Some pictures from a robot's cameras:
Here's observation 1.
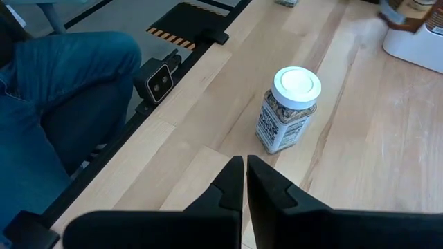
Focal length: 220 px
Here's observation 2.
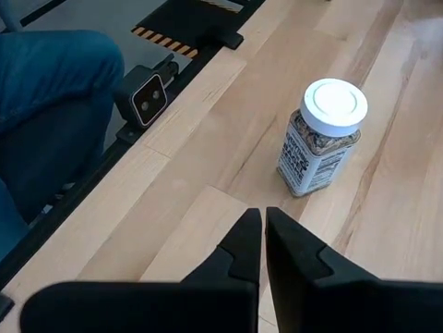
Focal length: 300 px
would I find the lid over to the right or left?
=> right
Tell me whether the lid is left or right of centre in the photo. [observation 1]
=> right
